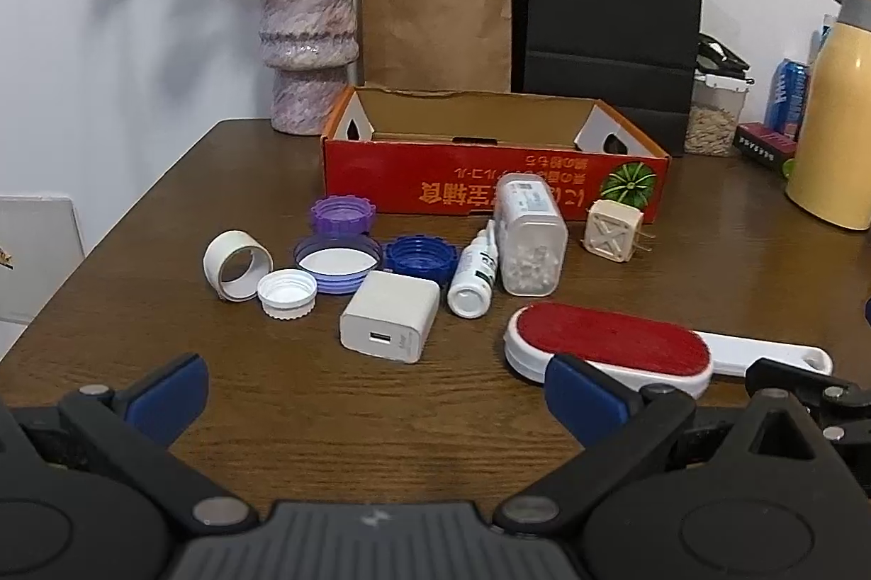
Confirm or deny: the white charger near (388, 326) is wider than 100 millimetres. no
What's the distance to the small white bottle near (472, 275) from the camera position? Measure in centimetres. 34.7 centimetres
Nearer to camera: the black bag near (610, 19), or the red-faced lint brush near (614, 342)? the red-faced lint brush
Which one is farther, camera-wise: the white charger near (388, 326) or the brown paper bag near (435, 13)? the brown paper bag
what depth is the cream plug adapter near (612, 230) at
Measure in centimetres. 40.8 centimetres
